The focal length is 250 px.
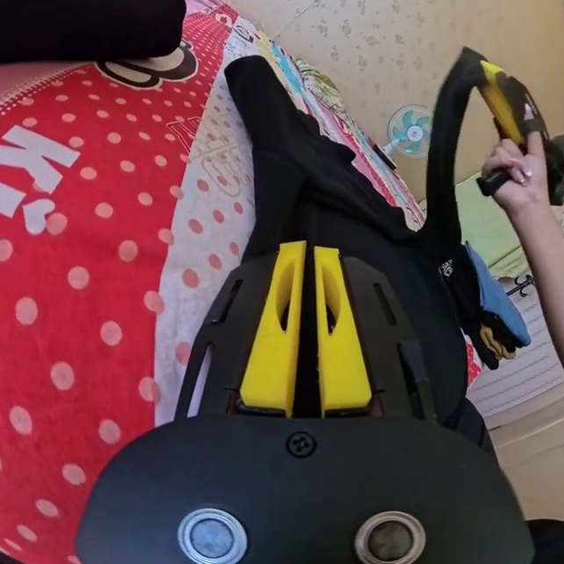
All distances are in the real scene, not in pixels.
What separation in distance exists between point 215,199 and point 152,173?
0.139 ft

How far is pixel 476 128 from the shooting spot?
1.397 metres

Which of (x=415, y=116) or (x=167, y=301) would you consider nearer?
(x=167, y=301)

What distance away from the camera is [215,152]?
17.5 centimetres

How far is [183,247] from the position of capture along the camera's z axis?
11.7 centimetres

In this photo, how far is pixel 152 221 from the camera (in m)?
0.110

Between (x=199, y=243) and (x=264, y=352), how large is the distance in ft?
0.240

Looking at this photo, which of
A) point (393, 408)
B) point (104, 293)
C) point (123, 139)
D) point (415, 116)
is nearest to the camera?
point (393, 408)

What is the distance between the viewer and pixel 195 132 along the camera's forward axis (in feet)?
0.554

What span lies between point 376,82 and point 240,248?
1763 millimetres

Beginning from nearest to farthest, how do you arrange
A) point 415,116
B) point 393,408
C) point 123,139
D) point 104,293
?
point 393,408, point 104,293, point 123,139, point 415,116

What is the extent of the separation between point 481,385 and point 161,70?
118.46 inches

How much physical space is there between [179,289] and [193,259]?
1.9cm

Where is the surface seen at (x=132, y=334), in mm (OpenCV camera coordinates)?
(-56, 21, 84)

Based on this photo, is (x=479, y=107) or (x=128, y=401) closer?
(x=128, y=401)

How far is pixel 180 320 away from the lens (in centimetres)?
10.0

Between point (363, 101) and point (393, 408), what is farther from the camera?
point (363, 101)

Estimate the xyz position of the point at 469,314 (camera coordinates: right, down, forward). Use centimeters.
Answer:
(55.1, 11.5, 60.2)

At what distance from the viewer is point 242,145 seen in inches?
8.39

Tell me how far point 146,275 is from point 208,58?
37.6 centimetres

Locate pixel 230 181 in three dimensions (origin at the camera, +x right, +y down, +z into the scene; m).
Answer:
(-0.039, -0.073, 0.172)

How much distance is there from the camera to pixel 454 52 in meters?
0.922

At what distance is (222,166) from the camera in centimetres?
17.4
